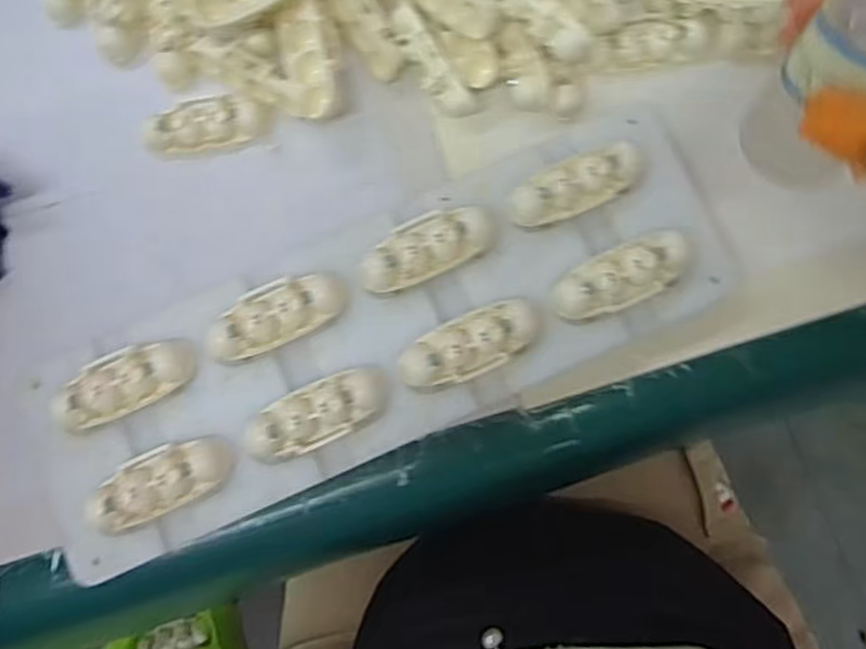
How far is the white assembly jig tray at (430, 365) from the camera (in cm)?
33.6
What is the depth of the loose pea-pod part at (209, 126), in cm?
36.7
